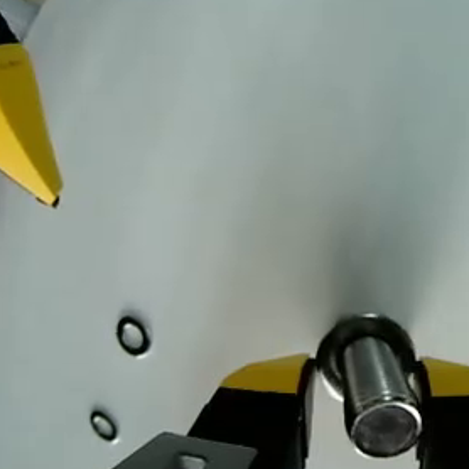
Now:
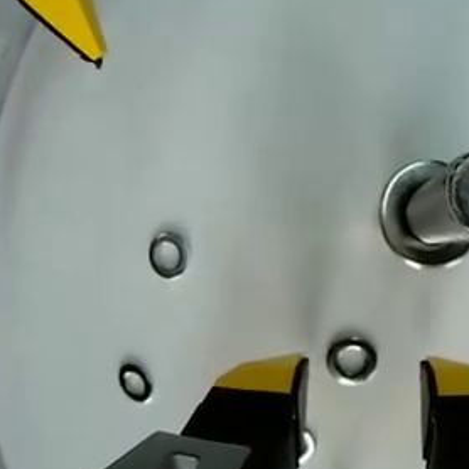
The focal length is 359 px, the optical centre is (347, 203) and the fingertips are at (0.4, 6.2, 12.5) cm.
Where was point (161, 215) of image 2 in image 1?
[129, 294]
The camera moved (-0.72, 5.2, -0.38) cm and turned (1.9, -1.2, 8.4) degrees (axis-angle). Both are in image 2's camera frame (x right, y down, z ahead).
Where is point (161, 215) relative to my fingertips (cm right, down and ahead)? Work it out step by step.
In image 1: (129, 294)
Lens distortion: too large to triangulate
Depth ≈ 13.2 cm
Right of the camera ≈ -7.6 cm
Down from the camera ≈ 0.5 cm
Offset = (right, down, depth) - fingertips = (-7.6, 0.5, 13.2) - (0.4, 6.2, 12.5) = (-8.0, -5.7, 0.7) cm
Between the fingers? no
